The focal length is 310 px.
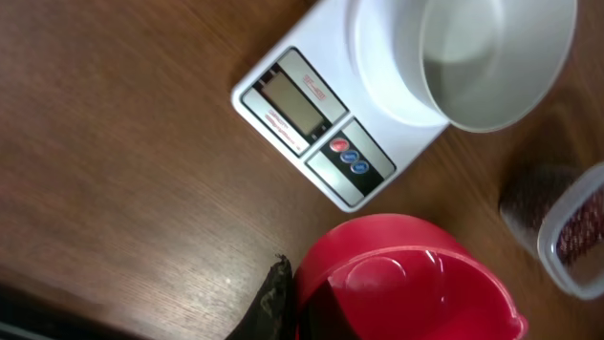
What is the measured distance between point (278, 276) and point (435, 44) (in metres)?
0.22

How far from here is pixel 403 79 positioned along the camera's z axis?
226 millimetres

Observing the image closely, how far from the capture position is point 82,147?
22.0cm

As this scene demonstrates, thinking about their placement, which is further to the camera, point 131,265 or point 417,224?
point 131,265

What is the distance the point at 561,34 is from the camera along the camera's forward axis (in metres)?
0.21

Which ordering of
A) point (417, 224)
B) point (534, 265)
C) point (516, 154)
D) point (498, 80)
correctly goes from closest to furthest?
point (417, 224)
point (498, 80)
point (516, 154)
point (534, 265)

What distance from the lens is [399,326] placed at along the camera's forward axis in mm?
112

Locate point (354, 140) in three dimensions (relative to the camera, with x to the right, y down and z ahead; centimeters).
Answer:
(4.4, -2.4, 26.1)

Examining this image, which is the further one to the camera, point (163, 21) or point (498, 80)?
point (498, 80)

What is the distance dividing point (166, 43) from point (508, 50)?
25.2 centimetres

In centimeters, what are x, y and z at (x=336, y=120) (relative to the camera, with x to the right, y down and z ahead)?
(2.8, -4.0, 25.0)

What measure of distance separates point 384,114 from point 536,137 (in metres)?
0.23

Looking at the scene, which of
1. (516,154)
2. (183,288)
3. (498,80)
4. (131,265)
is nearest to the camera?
(498,80)

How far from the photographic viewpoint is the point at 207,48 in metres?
0.22

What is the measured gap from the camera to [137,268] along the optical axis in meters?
0.26

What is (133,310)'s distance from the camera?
271 mm

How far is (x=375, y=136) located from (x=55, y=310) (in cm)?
29.9

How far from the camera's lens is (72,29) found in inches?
7.79

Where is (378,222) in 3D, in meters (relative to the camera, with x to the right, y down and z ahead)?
(0.022, 0.015, 0.091)

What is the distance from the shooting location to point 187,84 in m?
0.23

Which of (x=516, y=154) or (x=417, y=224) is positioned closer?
(x=417, y=224)

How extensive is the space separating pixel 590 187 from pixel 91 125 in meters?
0.43

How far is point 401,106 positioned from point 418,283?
0.552 feet
